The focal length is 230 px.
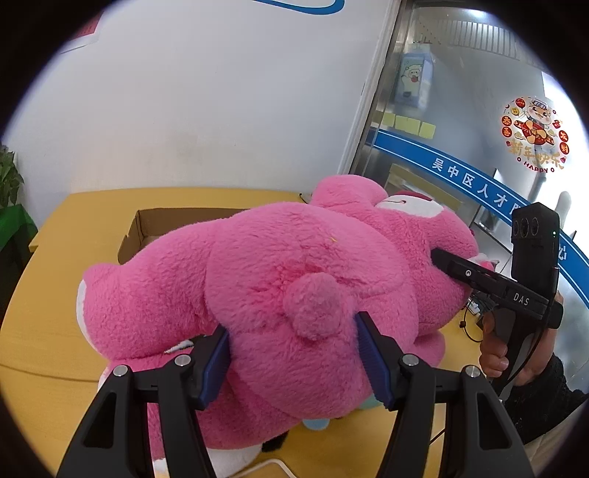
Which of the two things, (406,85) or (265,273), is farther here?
(406,85)

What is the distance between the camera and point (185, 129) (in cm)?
68.0

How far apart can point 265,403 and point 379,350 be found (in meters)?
0.064

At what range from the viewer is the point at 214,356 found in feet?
0.253

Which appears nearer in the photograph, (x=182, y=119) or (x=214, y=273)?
(x=214, y=273)

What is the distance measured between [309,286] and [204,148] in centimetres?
86.8

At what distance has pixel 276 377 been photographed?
0.304ft

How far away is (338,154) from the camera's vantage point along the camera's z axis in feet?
3.385

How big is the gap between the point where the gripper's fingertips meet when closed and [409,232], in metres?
0.107

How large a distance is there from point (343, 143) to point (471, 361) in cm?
104.6

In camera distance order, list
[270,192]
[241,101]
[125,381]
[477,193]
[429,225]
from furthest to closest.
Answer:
[270,192] → [241,101] → [477,193] → [429,225] → [125,381]

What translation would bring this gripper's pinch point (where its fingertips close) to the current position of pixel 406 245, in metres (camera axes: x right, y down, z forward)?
(0.083, -0.042, 0.024)

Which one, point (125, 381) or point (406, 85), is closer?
point (125, 381)

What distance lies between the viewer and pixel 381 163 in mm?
1005

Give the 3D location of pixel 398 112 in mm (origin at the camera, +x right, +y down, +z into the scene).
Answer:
(498, -688, 855)

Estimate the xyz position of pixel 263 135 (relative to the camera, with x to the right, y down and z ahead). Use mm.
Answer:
(-133, -488, 832)

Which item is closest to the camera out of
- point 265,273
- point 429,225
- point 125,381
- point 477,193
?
point 125,381

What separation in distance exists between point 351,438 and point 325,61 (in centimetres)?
119.2

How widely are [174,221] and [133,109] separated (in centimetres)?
52.8

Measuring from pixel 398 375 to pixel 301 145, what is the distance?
101.0 cm

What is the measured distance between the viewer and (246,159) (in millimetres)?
867

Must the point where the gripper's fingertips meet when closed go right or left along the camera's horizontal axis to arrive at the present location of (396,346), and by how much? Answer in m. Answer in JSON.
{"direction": "right", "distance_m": 0.042}

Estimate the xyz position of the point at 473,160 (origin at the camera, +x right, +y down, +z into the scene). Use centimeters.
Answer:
(66.4, -34.9, 59.2)

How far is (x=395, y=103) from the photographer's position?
85.5 cm

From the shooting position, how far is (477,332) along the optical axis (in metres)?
0.512

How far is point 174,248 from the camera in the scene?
4.30 inches

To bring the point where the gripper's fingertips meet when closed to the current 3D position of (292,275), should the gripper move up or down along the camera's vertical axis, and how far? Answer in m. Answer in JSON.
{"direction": "up", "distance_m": 0.025}
